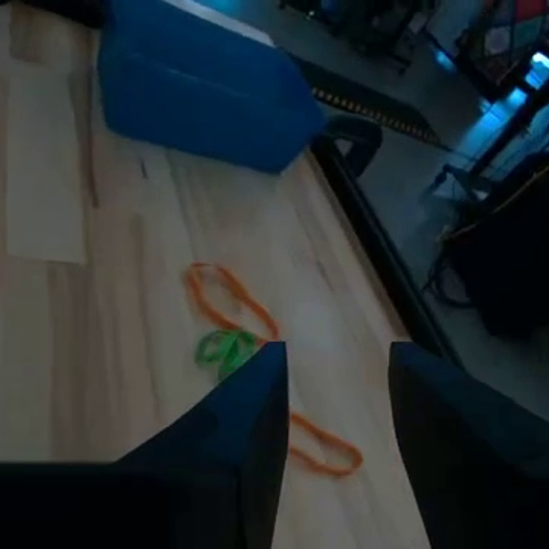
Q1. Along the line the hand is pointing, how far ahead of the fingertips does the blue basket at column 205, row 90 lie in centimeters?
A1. roughly 30.8 centimetres

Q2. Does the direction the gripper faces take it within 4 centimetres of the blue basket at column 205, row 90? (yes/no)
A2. no

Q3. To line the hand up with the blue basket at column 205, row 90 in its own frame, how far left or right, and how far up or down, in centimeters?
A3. left: 8.0 centimetres, then up: 5.6 centimetres

